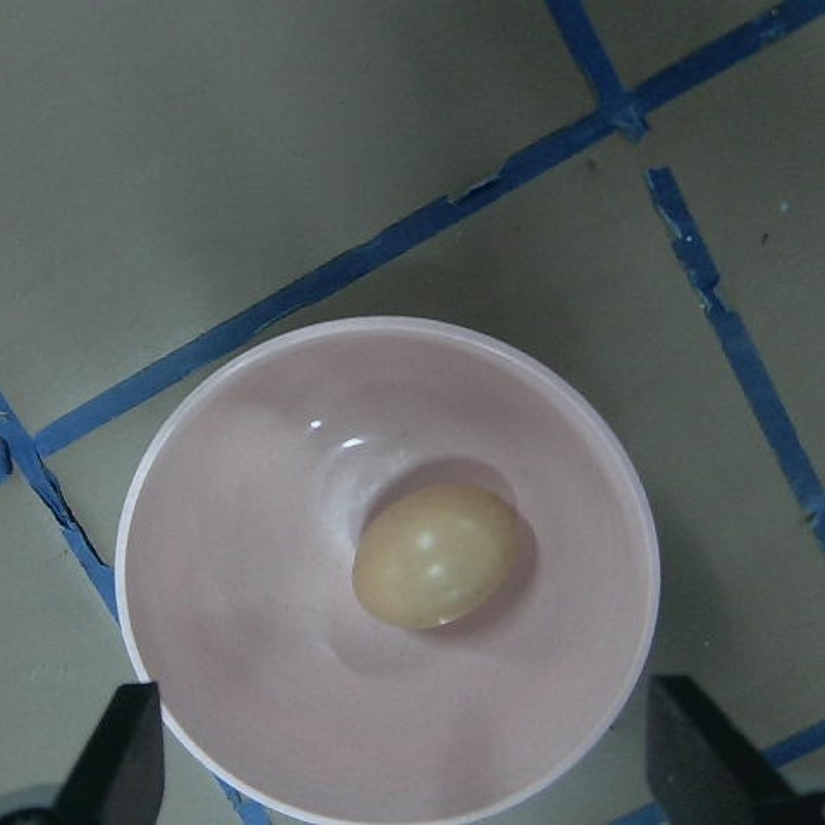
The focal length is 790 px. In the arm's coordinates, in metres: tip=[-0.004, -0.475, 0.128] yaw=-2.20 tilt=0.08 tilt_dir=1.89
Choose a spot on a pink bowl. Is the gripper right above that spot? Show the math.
Pink bowl: at (341, 717)
Going straight down, the gripper lands at: (390, 547)
Error right in the picture ~ -0.016 m
Error up in the picture ~ -0.058 m
Picture right, in the arm's axes = (cos(yaw), sin(yaw)) = (cos(-2.20), sin(-2.20)) = (-0.589, -0.808)
Picture up, in the arm's axes = (-sin(yaw), cos(yaw)) = (0.808, -0.589)
Move = error right * picture right + error up * picture up = -0.016 * (-0.589, -0.808) + (-0.058) * (0.808, -0.589) = (-0.037, 0.047) m
Target = tip + move = (-0.004, -0.475) + (-0.037, 0.047) = (-0.041, -0.428) m
Length of the move = sqrt((-0.037)**2 + 0.047**2) = 0.060 m
Lined up (within 0.02 m)? 0.060 >= 0.02, so no
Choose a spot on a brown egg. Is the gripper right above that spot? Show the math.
Brown egg: at (437, 554)
Going straight down, the gripper lands at: (390, 547)
Error right in the picture ~ 0.015 m
Error up in the picture ~ -0.002 m
Picture right, in the arm's axes = (cos(yaw), sin(yaw)) = (cos(-2.20), sin(-2.20)) = (-0.589, -0.808)
Picture up, in the arm's axes = (-sin(yaw), cos(yaw)) = (0.808, -0.589)
Move = error right * picture right + error up * picture up = 0.015 * (-0.589, -0.808) + (-0.002) * (0.808, -0.589) = (-0.010, -0.011) m
Target = tip + move = (-0.004, -0.475) + (-0.010, -0.011) = (-0.014, -0.486) m
Length of the move = sqrt((-0.010)**2 + (-0.011)**2) = 0.015 m
Lined up (within 0.02 m)? 0.015 < 0.02, so yes
